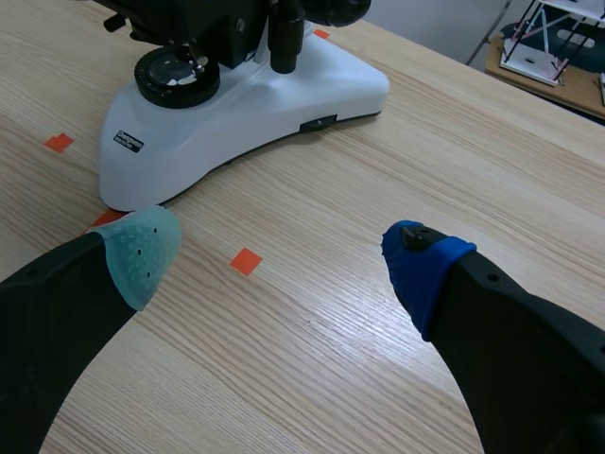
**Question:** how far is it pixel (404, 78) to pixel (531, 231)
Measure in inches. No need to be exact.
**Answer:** About 10 inches apart.

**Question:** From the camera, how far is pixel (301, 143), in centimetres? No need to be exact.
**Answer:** Around 38 centimetres.

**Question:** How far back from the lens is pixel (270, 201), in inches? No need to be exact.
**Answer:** Close to 13 inches.

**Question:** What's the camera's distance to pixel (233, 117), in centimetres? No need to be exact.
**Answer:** 30 centimetres, roughly.

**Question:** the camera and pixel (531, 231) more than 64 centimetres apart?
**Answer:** no

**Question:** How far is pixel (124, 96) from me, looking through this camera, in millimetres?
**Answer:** Close to 290 millimetres.

